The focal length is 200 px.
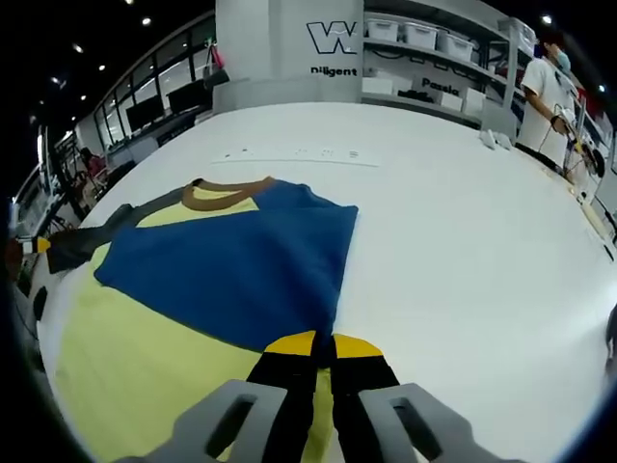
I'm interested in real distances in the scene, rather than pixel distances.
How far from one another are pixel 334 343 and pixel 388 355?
0.142 feet

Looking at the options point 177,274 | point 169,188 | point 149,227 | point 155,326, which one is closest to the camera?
point 155,326

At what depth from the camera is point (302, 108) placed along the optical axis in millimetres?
615

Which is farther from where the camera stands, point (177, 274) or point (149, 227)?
point (149, 227)

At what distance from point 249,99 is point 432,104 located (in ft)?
5.072

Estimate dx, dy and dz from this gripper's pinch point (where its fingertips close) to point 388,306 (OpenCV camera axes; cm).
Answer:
(3.8, -1.0, 0.6)

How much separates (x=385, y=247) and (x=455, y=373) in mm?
120

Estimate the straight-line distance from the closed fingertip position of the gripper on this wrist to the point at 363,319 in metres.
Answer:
0.019

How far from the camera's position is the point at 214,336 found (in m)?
0.118

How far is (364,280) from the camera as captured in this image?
149 millimetres

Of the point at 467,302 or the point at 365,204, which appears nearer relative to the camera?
the point at 467,302

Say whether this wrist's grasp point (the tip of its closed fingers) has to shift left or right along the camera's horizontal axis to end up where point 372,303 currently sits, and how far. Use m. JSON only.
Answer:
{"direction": "right", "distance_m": 0.026}

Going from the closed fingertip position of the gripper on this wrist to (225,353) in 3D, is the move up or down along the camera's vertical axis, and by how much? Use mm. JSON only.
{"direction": "down", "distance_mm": 19}

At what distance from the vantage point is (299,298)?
0.133 metres

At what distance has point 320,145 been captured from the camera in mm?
332

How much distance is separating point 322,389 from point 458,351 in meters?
0.096

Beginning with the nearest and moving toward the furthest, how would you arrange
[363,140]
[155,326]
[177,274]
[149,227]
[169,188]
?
[155,326], [177,274], [149,227], [169,188], [363,140]

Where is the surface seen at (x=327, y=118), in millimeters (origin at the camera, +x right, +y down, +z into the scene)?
(21, -340, 486)

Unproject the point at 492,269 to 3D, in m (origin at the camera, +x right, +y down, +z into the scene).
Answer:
(0.168, 0.027, 0.144)

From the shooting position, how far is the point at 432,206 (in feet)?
0.681

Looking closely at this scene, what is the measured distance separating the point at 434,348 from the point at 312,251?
0.384 feet

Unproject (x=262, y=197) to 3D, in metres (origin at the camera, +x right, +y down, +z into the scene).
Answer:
(-0.063, -0.049, 0.215)

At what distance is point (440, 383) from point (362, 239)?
13.3 centimetres

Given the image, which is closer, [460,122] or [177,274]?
[177,274]

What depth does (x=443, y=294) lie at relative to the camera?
0.442ft

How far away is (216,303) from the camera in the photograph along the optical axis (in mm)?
133

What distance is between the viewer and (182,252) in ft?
0.542
